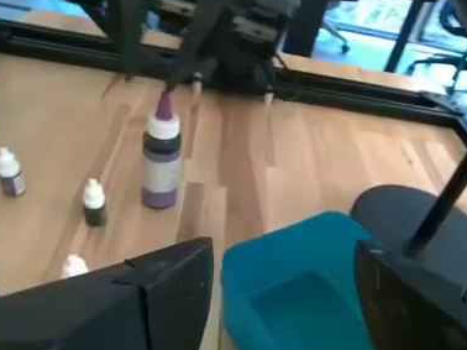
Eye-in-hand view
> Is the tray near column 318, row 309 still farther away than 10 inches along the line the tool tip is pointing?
no
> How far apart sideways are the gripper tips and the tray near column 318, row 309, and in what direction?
right: 4.5 centimetres
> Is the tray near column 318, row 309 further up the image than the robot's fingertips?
no
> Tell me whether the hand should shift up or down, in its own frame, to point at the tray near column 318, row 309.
down
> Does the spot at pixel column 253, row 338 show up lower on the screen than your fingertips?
yes
